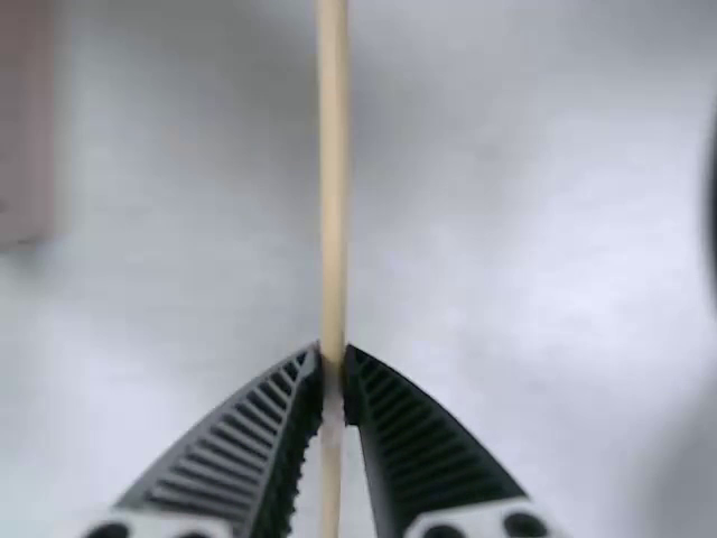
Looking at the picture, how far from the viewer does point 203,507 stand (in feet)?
0.27

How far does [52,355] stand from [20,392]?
1.09 inches

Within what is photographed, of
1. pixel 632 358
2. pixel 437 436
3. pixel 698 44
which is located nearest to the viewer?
pixel 437 436

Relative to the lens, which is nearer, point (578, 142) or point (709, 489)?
point (578, 142)

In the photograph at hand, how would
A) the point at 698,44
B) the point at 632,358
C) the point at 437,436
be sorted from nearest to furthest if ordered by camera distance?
the point at 437,436
the point at 698,44
the point at 632,358

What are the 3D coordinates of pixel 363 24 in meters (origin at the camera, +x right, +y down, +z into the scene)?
(0.005, -0.069, 0.149)

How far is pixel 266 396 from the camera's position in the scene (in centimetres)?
11.2

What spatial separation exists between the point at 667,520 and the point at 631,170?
6.69 inches

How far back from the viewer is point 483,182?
0.552 ft

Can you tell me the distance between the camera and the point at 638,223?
6.80 inches

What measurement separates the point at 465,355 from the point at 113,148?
145mm

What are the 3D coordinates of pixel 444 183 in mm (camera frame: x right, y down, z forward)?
(32, -26, 169)

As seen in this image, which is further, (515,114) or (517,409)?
(517,409)

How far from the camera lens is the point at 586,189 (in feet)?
0.55

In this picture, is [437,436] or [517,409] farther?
[517,409]

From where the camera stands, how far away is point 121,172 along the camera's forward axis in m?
0.17

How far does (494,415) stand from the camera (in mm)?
209

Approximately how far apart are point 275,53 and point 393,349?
0.11m

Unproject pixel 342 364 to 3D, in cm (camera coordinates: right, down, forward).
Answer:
(-0.1, 2.7, 13.5)

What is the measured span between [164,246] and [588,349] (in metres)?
0.16

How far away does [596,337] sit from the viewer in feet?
0.63

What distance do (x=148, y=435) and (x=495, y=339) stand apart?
153 millimetres

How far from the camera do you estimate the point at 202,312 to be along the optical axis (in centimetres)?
19.4
